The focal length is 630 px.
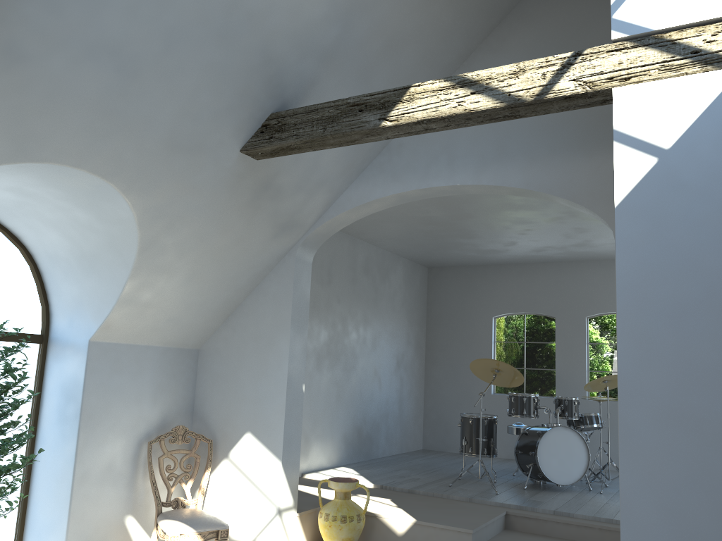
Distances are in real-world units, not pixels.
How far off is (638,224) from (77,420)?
13.4 feet

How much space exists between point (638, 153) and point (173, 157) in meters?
2.66

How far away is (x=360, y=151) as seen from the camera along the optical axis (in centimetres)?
497

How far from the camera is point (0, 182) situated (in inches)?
153

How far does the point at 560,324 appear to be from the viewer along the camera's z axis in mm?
9237

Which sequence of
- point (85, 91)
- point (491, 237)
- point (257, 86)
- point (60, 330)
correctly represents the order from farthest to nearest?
point (491, 237), point (60, 330), point (257, 86), point (85, 91)

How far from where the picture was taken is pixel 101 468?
481cm

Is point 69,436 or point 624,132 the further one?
point 69,436

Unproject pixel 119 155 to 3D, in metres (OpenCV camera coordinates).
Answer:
(-1.41, -0.68, 3.66)

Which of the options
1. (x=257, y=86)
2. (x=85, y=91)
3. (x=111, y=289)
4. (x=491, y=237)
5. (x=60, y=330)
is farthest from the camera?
(x=491, y=237)

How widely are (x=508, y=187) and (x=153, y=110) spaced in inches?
97.9

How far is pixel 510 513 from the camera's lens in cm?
573

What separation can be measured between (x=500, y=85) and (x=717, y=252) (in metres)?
1.37

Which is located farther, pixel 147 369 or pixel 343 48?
pixel 147 369

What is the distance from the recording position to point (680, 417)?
2.66 metres

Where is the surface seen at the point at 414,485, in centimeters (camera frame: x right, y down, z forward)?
(57, 229, 665)

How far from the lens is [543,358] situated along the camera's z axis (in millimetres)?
9379

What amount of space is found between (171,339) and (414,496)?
2.85 m

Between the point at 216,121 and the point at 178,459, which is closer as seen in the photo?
the point at 216,121

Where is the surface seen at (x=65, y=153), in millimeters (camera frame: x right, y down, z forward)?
(-1627, -647, 3448)

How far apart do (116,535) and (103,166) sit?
2.99 m

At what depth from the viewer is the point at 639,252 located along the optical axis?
2846mm

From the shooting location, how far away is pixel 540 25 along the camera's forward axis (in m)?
4.63
